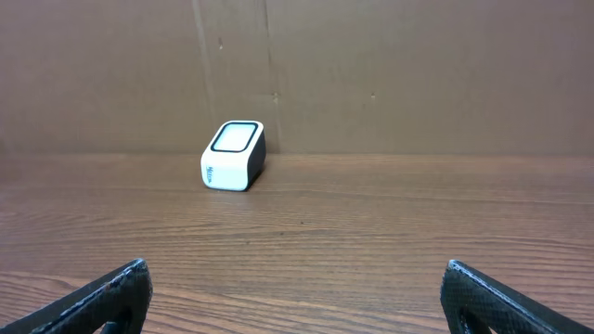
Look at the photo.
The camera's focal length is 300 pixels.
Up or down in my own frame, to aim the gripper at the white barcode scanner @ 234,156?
down
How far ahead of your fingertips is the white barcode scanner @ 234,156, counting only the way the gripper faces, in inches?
~16 inches
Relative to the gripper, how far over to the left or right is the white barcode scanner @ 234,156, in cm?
left by 10 centimetres
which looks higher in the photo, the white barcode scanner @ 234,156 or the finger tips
the white barcode scanner @ 234,156
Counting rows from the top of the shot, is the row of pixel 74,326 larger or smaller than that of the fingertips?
larger
